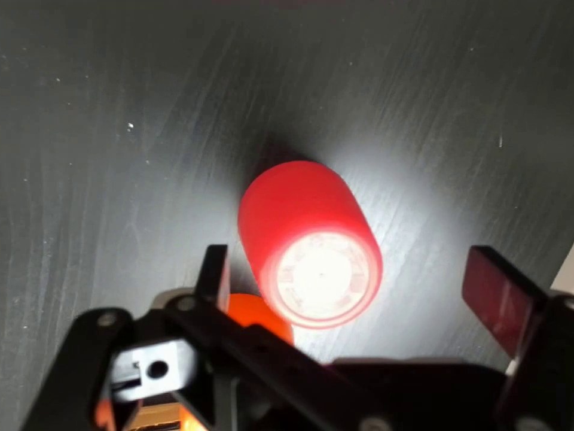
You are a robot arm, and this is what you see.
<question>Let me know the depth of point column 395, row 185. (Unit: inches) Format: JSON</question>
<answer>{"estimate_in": 10.9}</answer>
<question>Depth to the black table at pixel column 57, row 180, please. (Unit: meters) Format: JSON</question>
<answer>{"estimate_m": 0.251}</answer>
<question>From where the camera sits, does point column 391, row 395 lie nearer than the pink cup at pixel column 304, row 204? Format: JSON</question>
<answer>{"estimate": true}</answer>
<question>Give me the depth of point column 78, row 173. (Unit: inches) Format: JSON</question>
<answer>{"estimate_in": 9.9}</answer>
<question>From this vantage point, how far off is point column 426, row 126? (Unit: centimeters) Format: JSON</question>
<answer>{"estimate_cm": 27.0}</answer>
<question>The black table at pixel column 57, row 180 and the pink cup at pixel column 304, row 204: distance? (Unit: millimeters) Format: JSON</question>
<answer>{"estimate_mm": 152}</answer>
